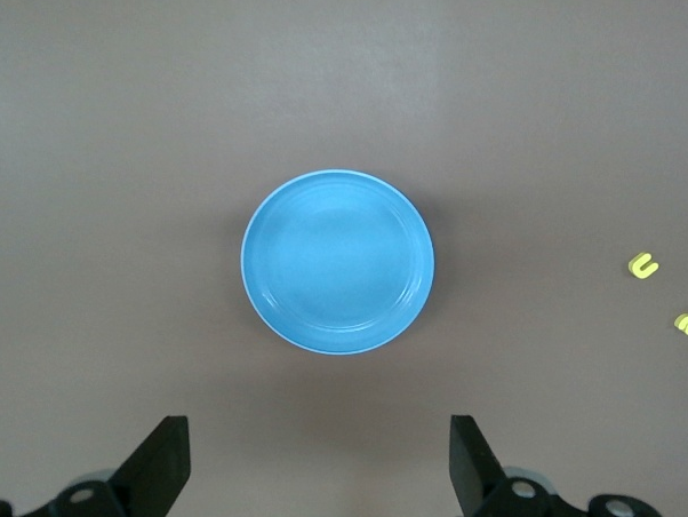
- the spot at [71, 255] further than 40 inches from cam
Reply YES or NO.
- NO.
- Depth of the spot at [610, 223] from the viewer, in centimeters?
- Approx. 46.3 centimeters.
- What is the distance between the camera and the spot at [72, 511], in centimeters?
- Approx. 9.8 centimeters.
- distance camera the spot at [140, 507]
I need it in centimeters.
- Approx. 11.7 centimeters.
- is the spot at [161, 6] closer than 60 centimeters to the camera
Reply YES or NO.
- YES.
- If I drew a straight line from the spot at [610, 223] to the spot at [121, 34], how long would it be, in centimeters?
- Approx. 53.0 centimeters.
